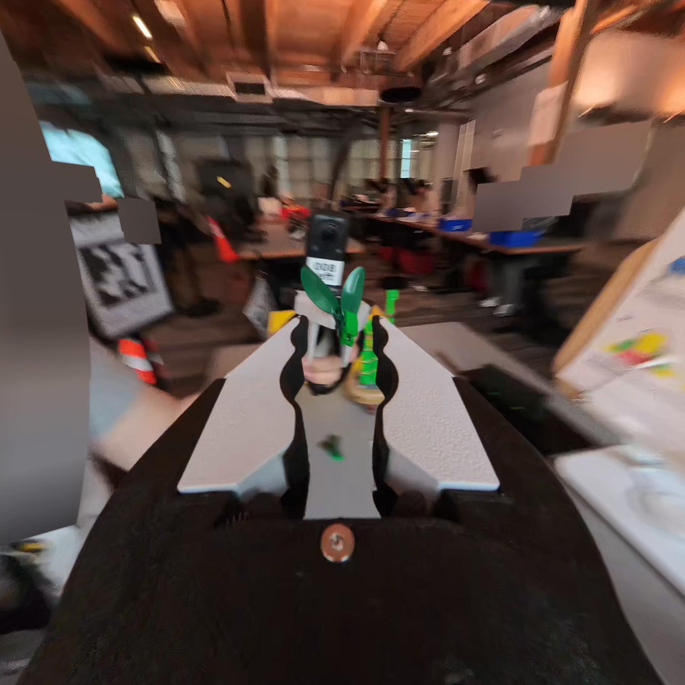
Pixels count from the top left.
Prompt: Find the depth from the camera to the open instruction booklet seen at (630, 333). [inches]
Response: Roughly 14.1 inches from the viewpoint.

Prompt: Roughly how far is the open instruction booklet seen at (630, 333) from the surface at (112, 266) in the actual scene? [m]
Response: 0.988 metres

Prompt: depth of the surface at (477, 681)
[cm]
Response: 3.7 centimetres.

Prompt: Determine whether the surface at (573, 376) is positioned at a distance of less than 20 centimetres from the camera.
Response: no

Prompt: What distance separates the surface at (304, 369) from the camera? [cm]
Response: Looks like 30.5 centimetres.

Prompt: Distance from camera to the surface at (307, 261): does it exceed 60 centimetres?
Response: no

